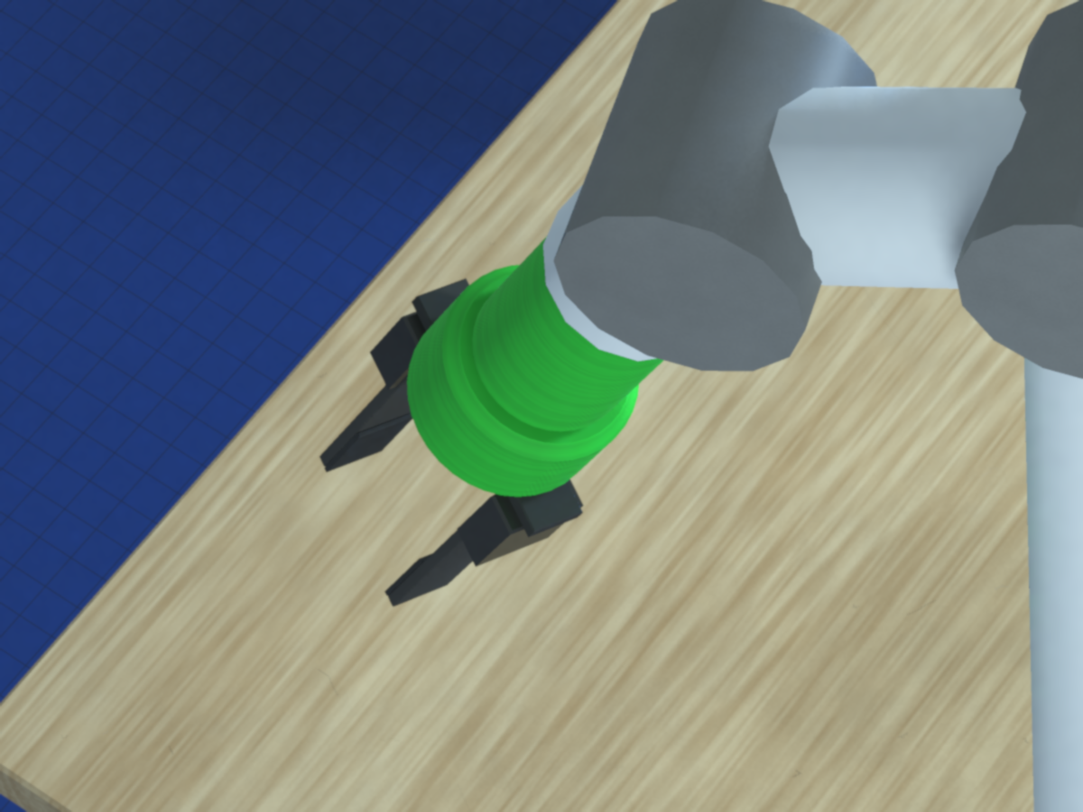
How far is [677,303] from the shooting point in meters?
1.343

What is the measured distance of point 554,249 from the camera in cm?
140.3

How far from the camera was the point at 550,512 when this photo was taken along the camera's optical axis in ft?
4.963

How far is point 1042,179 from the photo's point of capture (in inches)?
50.38

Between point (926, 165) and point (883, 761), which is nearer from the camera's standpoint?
point (926, 165)

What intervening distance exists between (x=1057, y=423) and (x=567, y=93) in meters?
0.798

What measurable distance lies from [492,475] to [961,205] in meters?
0.244

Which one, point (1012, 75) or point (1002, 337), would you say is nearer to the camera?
point (1002, 337)

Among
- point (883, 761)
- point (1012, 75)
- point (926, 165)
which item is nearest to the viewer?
point (926, 165)

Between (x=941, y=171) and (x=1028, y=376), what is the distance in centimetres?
10.2

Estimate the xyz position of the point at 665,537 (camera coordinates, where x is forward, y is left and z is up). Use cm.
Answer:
(202.5, -5.5, -5.8)

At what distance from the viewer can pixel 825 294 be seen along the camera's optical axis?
2.092 m

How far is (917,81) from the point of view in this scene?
2.154 m

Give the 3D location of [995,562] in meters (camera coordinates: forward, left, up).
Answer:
(2.018, -0.201, -0.069)

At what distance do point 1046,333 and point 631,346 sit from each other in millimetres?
131

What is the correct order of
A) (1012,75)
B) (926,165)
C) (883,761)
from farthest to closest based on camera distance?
(1012,75)
(883,761)
(926,165)

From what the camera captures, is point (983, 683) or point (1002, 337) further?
point (983, 683)

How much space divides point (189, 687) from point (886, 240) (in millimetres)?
735

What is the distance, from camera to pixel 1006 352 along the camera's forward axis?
6.809ft

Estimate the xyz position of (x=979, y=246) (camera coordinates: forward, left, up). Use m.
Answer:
(1.288, -0.124, 0.045)

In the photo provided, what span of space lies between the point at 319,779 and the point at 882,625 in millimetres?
256

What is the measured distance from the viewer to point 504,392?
1.460 meters

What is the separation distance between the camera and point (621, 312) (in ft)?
4.451
